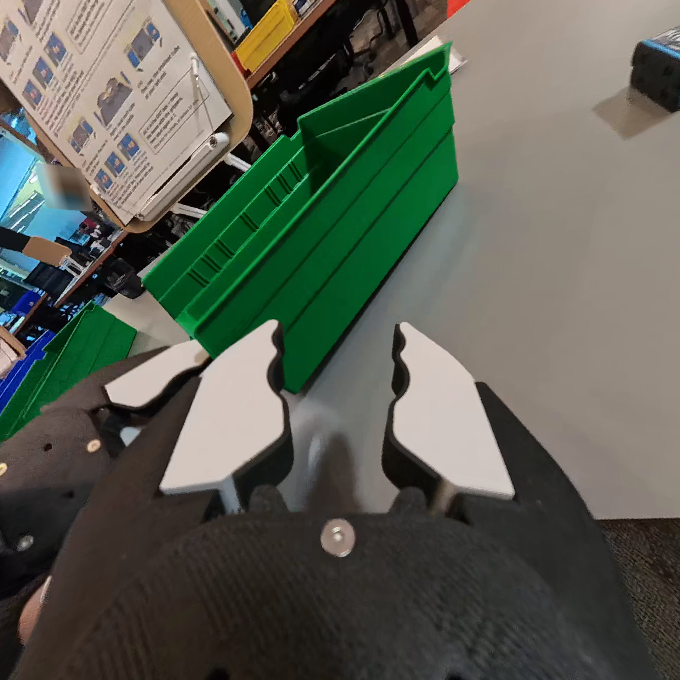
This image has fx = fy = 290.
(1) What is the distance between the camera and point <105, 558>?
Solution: ~0.050 m
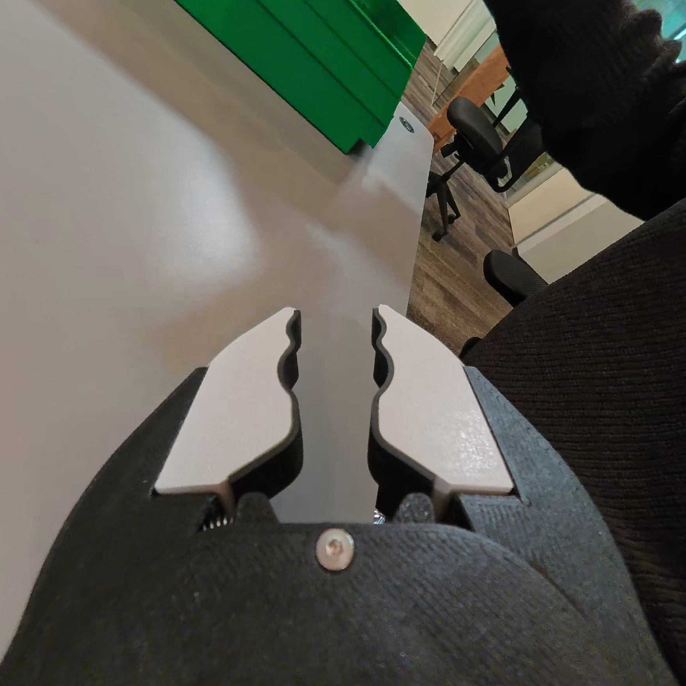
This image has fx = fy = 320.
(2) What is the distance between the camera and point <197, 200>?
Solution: ~0.204 m
